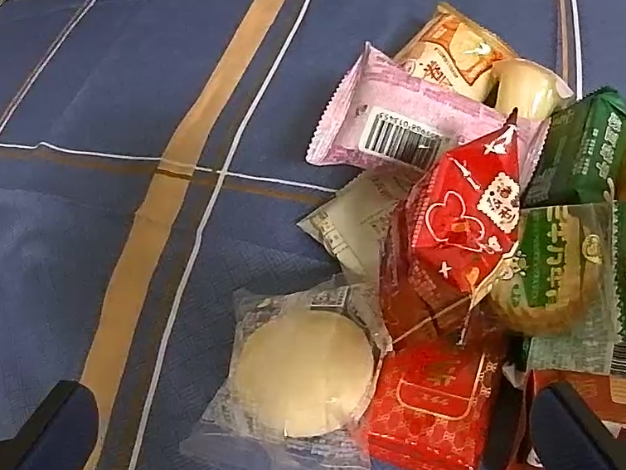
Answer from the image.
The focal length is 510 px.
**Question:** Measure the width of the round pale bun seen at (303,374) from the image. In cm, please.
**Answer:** 5.7 cm

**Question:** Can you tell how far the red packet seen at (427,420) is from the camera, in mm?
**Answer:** 198 mm

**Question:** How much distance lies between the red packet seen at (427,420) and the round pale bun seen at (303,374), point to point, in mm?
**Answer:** 57 mm

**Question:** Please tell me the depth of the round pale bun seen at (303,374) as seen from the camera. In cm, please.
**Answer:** 19.0 cm

